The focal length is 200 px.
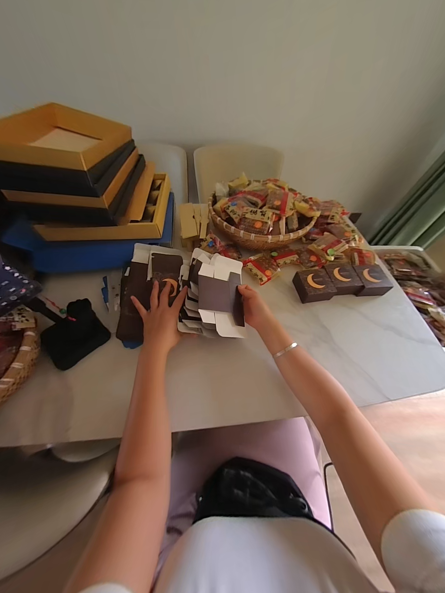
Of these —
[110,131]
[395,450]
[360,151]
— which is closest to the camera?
[110,131]

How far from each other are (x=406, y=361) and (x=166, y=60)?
177.6 centimetres

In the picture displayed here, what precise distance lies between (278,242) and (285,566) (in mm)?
604

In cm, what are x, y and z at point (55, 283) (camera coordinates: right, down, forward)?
(-47.7, -3.8, 56.1)

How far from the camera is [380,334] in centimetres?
51.5

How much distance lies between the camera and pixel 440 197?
3.225 feet

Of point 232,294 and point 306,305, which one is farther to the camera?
point 306,305

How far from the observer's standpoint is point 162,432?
1.142 ft

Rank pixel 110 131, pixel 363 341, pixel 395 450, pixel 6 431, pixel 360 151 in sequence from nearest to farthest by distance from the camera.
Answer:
pixel 6 431 → pixel 363 341 → pixel 110 131 → pixel 395 450 → pixel 360 151

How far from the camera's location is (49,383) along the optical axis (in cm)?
44.8

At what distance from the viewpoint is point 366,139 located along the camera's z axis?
4.898 ft

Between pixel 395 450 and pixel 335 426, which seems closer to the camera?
pixel 335 426

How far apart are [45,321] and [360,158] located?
221.7 cm

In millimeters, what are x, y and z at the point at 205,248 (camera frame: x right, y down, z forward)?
(-53, -150, 608)

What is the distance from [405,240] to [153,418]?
4.956ft

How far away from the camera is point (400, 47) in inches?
45.67

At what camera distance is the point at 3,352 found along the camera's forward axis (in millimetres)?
361

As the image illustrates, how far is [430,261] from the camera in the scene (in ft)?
2.58

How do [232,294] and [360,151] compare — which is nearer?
[232,294]

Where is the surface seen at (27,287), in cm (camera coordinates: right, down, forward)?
(-31.8, -1.4, 32.1)

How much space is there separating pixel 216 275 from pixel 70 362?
0.39m

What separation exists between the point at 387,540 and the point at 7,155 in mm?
809

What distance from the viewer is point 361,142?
1523 mm
